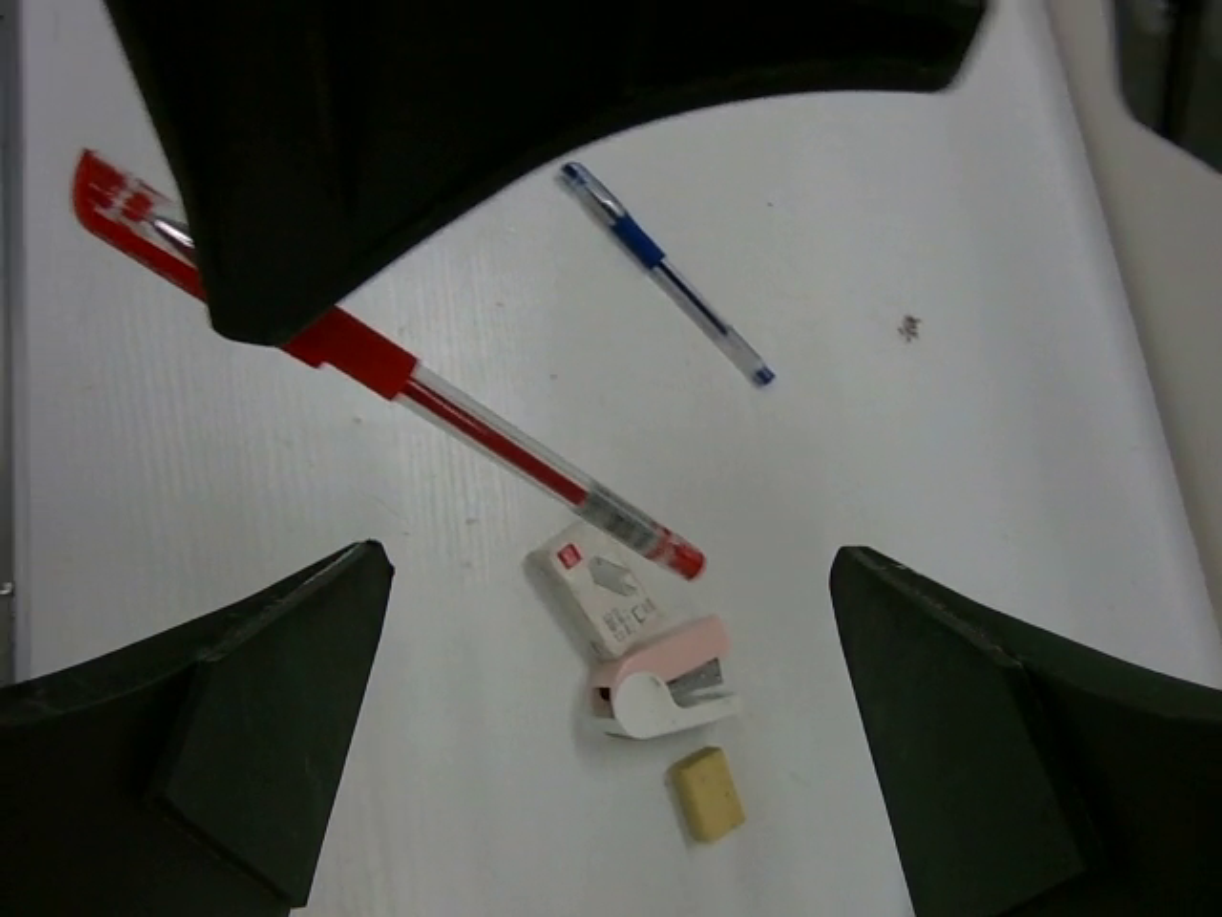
**Question:** If you swept your eyes down from the top edge of the picture, which of the white eraser located at 598,581 or the blue pen located at 669,277 would you come to first?
**Answer:** the blue pen

**Question:** Scanning upward from the bottom edge of the image, which of the white eraser located at 598,581 or the tan eraser located at 705,793 do you hit last?
**Answer:** the white eraser

